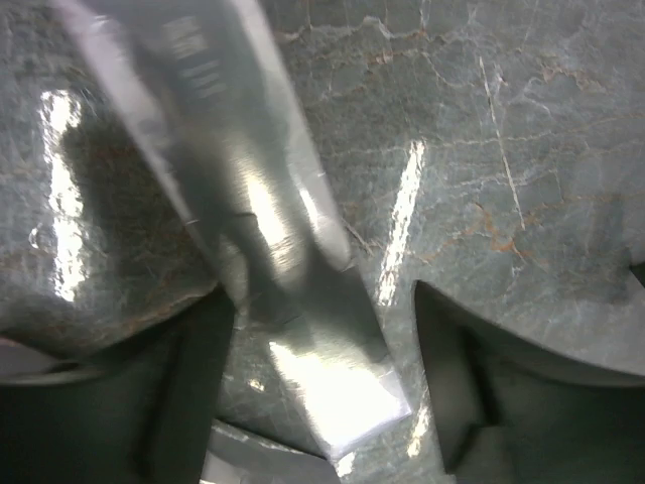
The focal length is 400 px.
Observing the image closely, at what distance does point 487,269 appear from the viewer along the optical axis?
0.674ft

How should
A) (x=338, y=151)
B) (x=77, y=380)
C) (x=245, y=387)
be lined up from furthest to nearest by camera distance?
(x=245, y=387)
(x=338, y=151)
(x=77, y=380)

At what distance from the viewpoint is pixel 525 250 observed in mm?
211

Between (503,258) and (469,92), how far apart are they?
3.56 inches

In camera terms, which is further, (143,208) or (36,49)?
(143,208)

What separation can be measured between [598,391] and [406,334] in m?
0.16

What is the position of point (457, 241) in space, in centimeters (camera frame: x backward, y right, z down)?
(-19.0, 6.2, -0.1)

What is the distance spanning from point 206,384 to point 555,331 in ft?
0.75

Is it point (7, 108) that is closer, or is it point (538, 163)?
point (7, 108)

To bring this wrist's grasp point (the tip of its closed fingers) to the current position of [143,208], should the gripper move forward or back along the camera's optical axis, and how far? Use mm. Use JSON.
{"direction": "back", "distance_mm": 19}

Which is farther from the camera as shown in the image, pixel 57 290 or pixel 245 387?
pixel 245 387

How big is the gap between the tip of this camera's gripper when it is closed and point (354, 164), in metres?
0.05

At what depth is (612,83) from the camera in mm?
191

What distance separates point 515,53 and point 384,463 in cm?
22.6

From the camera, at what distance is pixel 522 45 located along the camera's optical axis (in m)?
0.16

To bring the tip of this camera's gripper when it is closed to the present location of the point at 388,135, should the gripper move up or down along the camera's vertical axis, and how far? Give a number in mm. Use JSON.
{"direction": "up", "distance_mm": 61}

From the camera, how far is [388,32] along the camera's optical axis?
14.0cm

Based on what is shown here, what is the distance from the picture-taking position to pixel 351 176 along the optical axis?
0.509 feet

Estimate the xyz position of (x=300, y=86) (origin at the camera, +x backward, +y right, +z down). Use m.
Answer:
(-0.135, -0.009, -0.054)

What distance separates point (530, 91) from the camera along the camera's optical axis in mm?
174

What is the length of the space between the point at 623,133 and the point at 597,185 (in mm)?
29

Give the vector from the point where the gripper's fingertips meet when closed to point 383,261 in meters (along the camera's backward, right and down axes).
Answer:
(-0.028, 0.026, -0.011)

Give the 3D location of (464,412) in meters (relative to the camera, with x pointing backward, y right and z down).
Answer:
(-0.094, 0.033, 0.041)

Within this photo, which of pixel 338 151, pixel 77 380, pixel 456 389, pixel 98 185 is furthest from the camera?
pixel 338 151

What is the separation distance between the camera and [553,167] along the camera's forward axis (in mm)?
197

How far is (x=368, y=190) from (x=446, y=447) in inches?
3.74

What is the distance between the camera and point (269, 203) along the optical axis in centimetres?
11.1
